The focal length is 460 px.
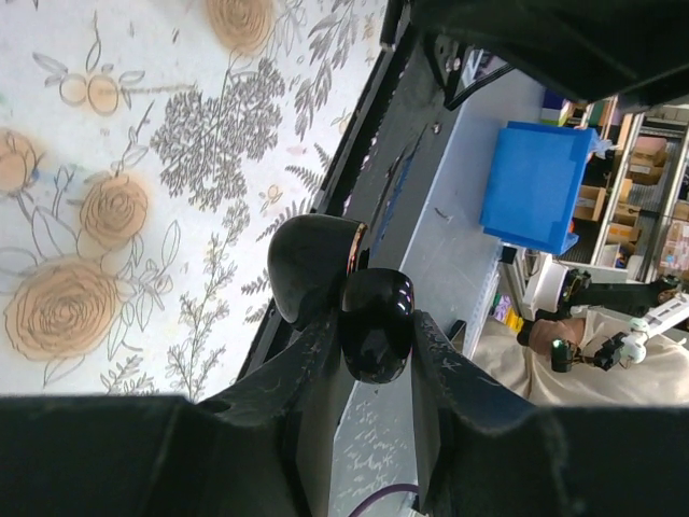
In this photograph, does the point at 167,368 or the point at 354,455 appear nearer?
the point at 167,368

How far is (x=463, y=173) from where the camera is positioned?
0.51 metres

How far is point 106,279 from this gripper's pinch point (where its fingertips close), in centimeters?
11.3

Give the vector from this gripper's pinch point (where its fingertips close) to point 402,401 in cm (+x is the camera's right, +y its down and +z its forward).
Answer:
(5.8, 14.5, 38.4)

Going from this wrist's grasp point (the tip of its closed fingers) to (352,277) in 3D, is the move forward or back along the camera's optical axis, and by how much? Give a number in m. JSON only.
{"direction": "back", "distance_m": 0.019}

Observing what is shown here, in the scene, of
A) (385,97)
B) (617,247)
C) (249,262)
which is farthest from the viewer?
(617,247)

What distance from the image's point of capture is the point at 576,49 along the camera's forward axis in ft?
0.47

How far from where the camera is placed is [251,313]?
10.67 inches

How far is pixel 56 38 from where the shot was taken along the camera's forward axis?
6.12 inches

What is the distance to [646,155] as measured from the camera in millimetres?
3654

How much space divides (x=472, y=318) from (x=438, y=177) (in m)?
0.34

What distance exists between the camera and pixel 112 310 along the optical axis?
0.20 metres

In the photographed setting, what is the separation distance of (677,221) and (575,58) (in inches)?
156.89

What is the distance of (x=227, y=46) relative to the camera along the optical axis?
21.0 centimetres

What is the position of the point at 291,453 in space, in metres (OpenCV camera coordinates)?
(-0.007, 0.027, 0.065)

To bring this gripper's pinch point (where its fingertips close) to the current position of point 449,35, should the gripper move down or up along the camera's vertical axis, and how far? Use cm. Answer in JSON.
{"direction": "up", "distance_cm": 9.1}

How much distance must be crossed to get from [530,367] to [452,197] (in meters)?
0.66

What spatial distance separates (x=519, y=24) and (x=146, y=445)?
5.90 inches

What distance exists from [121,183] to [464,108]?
0.37 meters

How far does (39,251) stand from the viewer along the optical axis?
168mm

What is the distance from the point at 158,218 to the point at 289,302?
91mm

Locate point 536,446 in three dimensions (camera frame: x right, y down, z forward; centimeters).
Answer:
(1.6, 1.6, 3.7)

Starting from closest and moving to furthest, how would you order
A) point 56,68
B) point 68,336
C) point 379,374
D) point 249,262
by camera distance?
point 379,374, point 56,68, point 68,336, point 249,262

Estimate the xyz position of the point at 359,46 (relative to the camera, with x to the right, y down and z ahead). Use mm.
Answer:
(10, -133, 292)

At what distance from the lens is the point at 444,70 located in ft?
1.26

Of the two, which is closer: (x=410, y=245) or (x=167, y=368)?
(x=167, y=368)

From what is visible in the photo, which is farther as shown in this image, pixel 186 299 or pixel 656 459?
pixel 186 299
